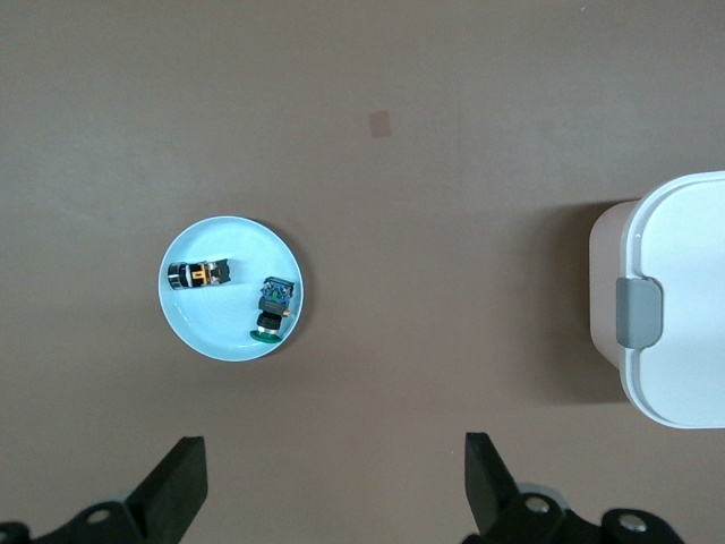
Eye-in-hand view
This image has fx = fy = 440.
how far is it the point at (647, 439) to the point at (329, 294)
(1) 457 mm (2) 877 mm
1
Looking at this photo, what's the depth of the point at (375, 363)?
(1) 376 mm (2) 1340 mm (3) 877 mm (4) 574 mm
4
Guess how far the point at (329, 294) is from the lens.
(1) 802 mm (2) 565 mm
2
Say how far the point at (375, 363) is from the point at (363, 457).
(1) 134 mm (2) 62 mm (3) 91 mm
1
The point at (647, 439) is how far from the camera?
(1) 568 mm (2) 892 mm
1
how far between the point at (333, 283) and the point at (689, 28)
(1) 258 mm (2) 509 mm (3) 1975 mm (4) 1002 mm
2
